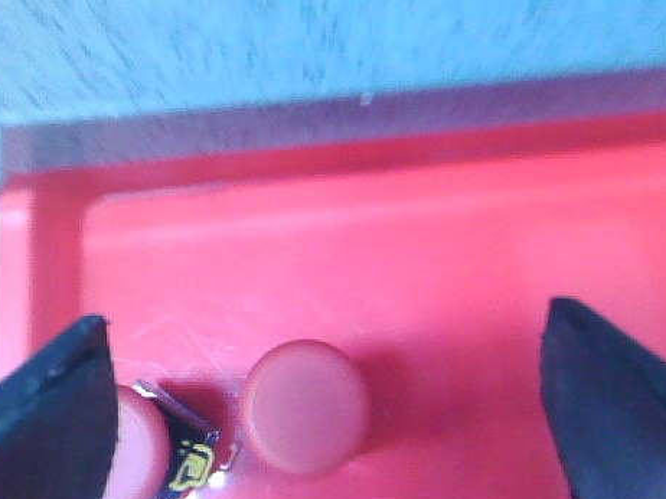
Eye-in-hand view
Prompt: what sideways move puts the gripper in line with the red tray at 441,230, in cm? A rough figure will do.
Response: 5 centimeters right

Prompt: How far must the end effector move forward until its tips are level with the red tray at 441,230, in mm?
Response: 174 millimeters

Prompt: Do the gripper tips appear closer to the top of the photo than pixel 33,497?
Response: yes

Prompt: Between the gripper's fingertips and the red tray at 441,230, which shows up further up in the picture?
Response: the red tray at 441,230

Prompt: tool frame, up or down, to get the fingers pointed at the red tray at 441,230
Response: down

